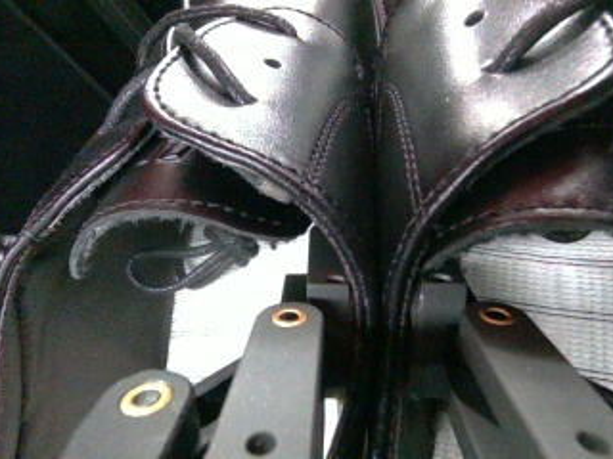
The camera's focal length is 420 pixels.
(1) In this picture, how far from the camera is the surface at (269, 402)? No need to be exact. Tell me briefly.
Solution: The camera is 5 cm from the surface at (269, 402).
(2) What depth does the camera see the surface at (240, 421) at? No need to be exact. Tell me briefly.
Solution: It's 5 cm away.
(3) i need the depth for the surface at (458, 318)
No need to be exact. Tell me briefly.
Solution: 7 cm or so.
